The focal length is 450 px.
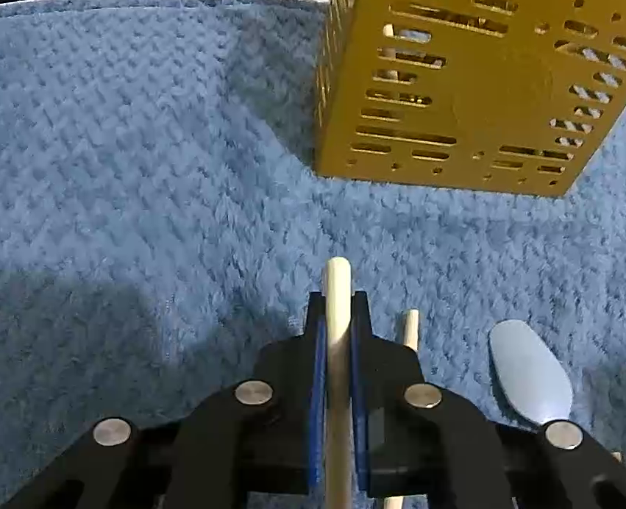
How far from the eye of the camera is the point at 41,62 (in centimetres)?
23.8

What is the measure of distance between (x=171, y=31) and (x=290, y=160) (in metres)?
0.14

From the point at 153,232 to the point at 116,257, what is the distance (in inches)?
0.78

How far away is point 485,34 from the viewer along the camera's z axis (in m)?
0.15

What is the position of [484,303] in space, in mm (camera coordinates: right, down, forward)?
(77, 23, 195)

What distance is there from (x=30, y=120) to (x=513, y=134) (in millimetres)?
258

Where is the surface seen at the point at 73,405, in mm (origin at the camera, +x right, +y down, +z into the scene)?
(-88, 58, 146)

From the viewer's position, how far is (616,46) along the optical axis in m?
0.15

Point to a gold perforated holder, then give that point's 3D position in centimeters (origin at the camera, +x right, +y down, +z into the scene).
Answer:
[470, 73], at (6.5, -7.4, 17.0)

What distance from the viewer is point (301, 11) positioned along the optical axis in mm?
302

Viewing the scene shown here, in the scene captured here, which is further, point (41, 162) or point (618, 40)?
point (41, 162)

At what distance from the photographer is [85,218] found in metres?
0.19

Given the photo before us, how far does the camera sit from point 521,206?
0.764 ft

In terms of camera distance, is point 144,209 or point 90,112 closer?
point 144,209

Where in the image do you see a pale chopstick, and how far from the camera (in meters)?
(339,315), 0.107 meters

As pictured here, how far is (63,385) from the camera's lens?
5.84 inches

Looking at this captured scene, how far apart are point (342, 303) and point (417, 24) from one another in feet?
0.36

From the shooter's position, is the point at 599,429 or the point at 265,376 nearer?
the point at 265,376

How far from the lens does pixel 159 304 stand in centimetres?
17.3
